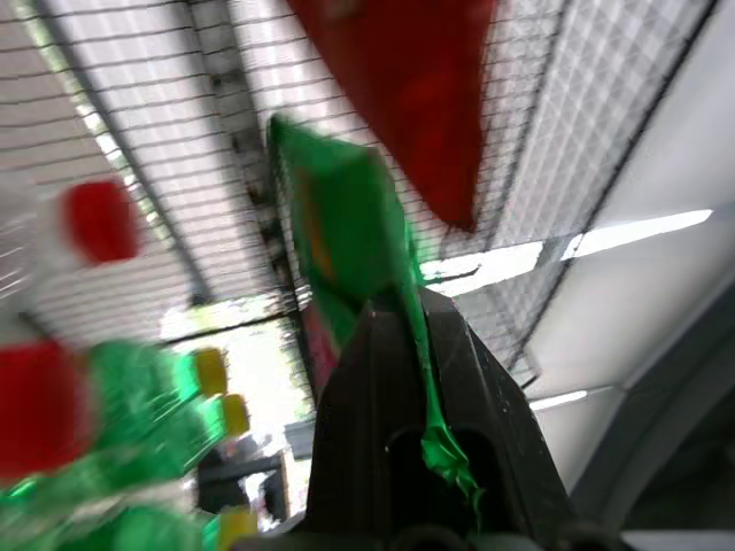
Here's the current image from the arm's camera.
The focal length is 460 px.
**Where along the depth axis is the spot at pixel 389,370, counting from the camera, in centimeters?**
Approximately 6.8 cm.

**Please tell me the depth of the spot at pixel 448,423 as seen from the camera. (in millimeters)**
That's 63 mm.

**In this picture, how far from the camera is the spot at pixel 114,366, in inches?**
9.6 in from the camera.

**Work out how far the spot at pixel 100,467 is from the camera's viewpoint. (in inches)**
Approximately 9.6 in.

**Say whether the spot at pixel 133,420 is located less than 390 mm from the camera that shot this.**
yes

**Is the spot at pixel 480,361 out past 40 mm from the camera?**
yes

